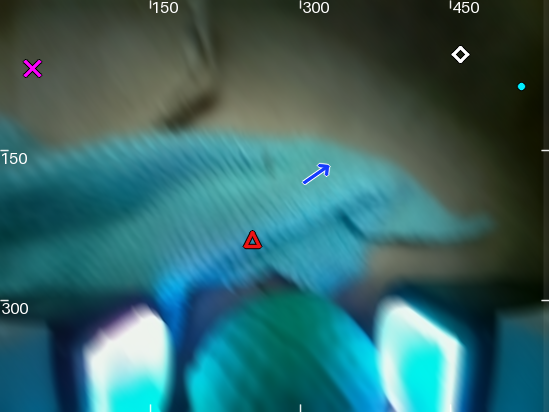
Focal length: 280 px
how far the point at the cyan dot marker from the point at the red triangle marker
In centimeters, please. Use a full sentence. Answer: The real-world distance between the point at the cyan dot marker and the point at the red triangle marker is approximately 8.4 cm.
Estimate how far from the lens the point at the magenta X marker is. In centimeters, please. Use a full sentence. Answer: The point at the magenta X marker appears at a camera distance of 7.0 cm.
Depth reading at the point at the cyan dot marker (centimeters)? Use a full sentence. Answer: The point at the cyan dot marker lies at roughly 6.8 cm from the camera.
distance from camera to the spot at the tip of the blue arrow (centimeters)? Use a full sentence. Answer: The photo places the spot at the tip of the blue arrow at a depth of 7.3 cm.
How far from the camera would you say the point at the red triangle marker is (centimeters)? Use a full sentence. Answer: From the lens, the point at the red triangle marker is about 7.2 cm away.
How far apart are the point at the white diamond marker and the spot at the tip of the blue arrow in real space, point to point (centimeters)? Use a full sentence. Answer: The estimated distance from the spot at the tip of the blue arrow to the point at the white diamond marker is 4.7 cm.
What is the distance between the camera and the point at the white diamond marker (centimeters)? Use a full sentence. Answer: The distance between the lens and the point at the white diamond marker is 7.0 cm.
